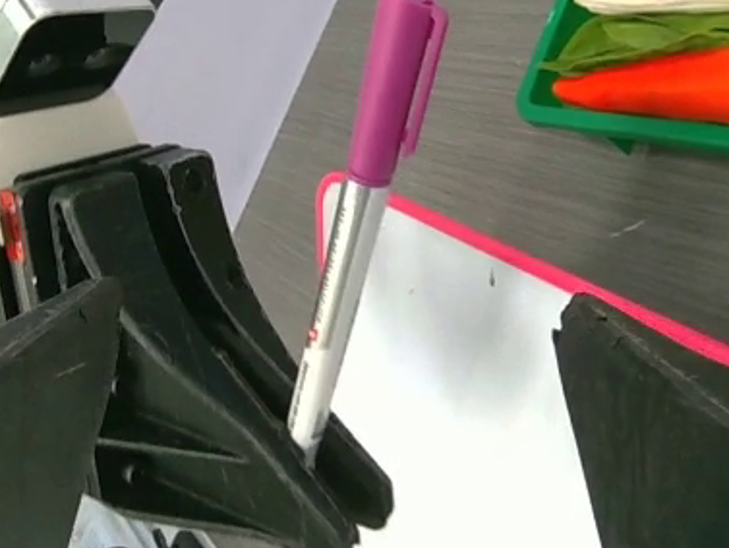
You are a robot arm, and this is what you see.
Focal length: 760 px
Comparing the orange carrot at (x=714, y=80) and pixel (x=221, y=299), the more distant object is the orange carrot at (x=714, y=80).
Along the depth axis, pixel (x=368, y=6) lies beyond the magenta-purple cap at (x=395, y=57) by fifty-nine centimetres.
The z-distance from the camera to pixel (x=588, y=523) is thirty centimetres.
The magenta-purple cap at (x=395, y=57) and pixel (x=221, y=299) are ten centimetres apart.
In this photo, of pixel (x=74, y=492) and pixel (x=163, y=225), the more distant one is pixel (x=163, y=225).
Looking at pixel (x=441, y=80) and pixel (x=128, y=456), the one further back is pixel (x=441, y=80).
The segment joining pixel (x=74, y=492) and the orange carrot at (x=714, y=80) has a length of thirty-six centimetres.
